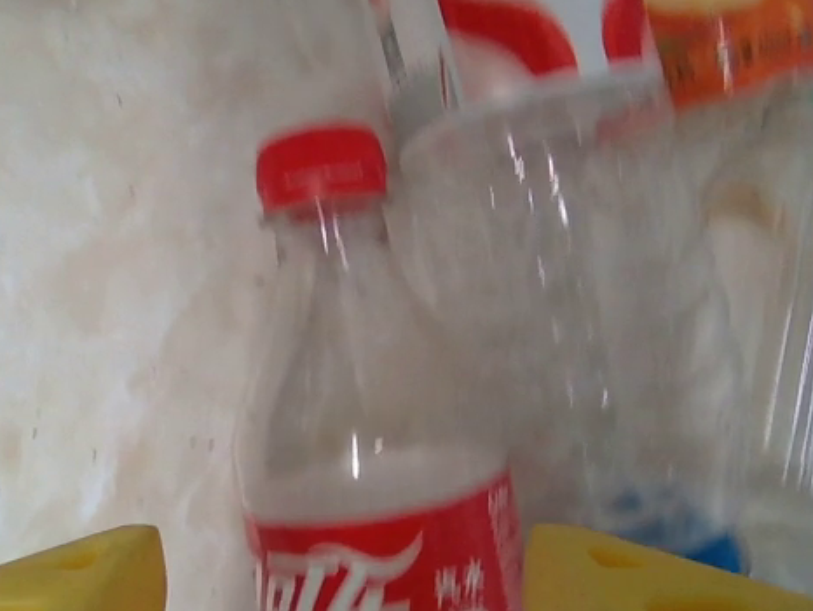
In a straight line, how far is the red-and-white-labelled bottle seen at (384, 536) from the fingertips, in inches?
1.4 inches
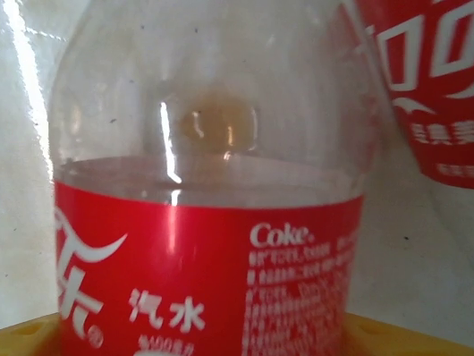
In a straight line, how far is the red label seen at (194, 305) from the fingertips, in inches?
1.7 inches
